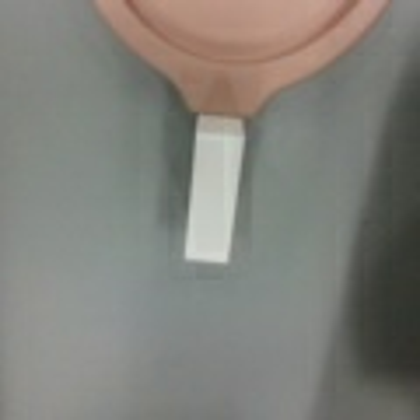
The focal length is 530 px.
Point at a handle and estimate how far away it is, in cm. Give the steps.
Pixel: (215, 187)
Endpoints: (207, 260), (221, 117)
Size in pixels = sqrt((221 - 207)^2 + (260 - 117)^2) = 144 px
Real size: about 6.1 cm
Depth = focal length * real size / size in pixels = 530 * 6.1 / 144 = 22.5 cm
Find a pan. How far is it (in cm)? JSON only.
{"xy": [246, 26], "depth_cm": 22.4}
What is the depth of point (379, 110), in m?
0.246
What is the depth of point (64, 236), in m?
0.274
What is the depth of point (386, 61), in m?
0.237
